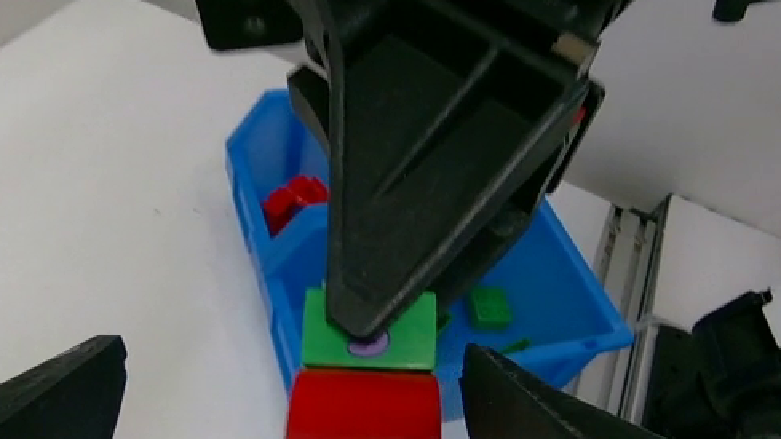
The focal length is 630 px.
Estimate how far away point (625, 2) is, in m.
0.204
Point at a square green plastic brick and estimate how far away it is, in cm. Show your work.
Position in the image: (491, 313)
Edges: (468, 308), (510, 308)
Apparent size = 510 - 468 = 42 px
Actual size ≈ 3.7 cm
Distance = focal length · actual size / apparent size = 630 · 3.7 / 42 = 55.5 cm
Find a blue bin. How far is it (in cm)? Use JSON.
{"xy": [572, 323], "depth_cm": 49.1}
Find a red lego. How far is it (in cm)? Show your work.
Position in the image: (352, 417)
Edges: (289, 414), (441, 421)
Apparent size = √((441 - 289)² + (421 - 414)²) = 152 px
Actual size ≈ 3.3 cm
Distance = focal length · actual size / apparent size = 630 · 3.3 / 152 = 13.7 cm
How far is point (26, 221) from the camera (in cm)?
57.5
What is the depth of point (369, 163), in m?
0.160
